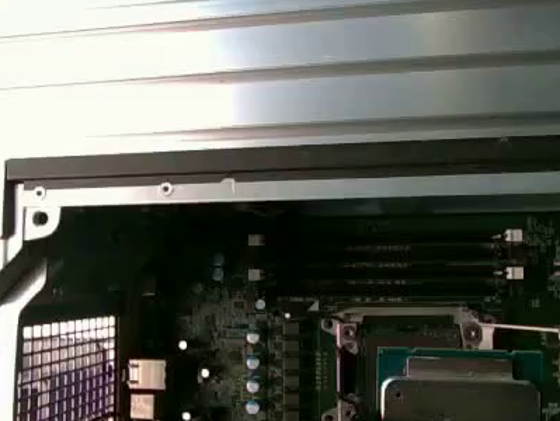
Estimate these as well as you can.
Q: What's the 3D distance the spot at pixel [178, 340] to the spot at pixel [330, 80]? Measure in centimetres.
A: about 19.2 cm
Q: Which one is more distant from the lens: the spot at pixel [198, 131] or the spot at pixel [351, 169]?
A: the spot at pixel [198, 131]
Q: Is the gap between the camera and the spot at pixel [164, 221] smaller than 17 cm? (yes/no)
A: no
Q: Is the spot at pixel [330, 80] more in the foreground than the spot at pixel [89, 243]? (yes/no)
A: no
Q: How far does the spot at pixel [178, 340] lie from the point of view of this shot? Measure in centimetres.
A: about 35.2 cm
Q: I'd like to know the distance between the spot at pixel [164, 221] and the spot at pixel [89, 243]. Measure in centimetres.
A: about 7.0 cm
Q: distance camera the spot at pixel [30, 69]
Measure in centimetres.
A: about 42.9 cm
